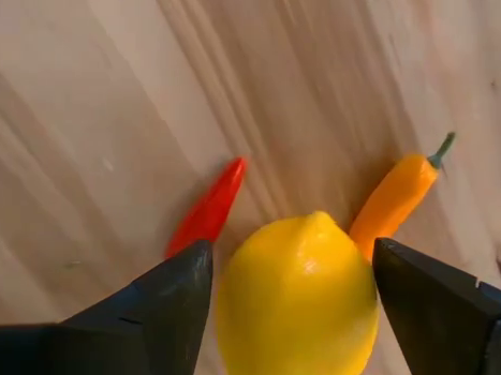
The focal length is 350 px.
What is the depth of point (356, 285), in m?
0.098
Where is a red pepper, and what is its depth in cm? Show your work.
Pixel: (207, 209)
Opposite edges: (196, 202), (225, 221)
Size in pixels = sqrt((225 - 196)^2 + (221 - 202)^2) = 35 px
Real size ≈ 1.2 cm
Distance from the camera = focal length * real size / size in pixels = 350 * 1.2 / 35 = 12.0 cm
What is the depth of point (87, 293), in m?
0.130
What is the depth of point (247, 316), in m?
0.097
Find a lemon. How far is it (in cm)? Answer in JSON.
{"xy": [295, 295], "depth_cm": 9.3}
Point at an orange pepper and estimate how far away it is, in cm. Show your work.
Pixel: (396, 198)
Opposite edges: (385, 177), (418, 204)
Size in pixels = sqrt((418 - 385)^2 + (204 - 177)^2) = 43 px
Real size ≈ 1.4 cm
Distance from the camera = focal length * real size / size in pixels = 350 * 1.4 / 43 = 11.4 cm
